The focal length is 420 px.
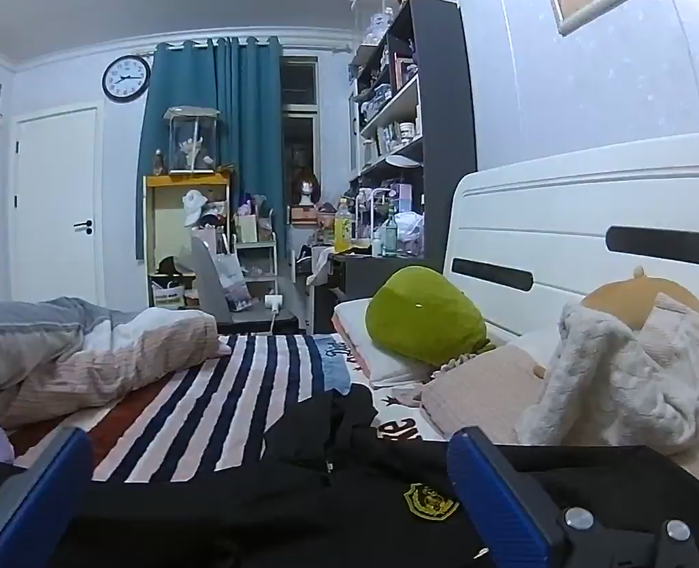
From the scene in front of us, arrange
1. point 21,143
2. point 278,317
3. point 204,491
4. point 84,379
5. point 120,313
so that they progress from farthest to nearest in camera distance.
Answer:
point 21,143
point 278,317
point 120,313
point 84,379
point 204,491

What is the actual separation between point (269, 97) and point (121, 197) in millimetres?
1419

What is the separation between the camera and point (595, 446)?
1.488ft

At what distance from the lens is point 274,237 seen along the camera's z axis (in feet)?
10.036

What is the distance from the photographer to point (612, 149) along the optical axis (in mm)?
823

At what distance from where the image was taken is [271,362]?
4.008 ft

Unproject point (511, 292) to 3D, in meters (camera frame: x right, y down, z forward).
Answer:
(0.509, 0.022, 1.234)

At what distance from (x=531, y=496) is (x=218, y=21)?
3.561 m

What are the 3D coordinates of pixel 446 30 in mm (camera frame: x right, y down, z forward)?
(508, -1174, 1661)

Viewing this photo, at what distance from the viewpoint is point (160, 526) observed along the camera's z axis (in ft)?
1.141

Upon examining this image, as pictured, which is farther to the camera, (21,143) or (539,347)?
(21,143)

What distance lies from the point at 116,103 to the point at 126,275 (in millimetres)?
1456

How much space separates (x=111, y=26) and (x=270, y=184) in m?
1.882

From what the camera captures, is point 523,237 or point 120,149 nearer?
point 523,237

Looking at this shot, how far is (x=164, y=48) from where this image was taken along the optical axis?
108.86 inches

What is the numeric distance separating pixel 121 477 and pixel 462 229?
1.443m

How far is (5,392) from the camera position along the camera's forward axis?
568 millimetres

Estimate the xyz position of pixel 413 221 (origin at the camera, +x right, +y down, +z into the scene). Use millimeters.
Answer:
(300, -287, 1899)

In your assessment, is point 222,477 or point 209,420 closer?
point 222,477

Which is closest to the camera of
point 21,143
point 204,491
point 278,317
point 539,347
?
point 204,491

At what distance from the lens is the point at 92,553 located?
272 millimetres

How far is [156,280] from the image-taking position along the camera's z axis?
9.342 ft

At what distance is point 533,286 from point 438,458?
718mm
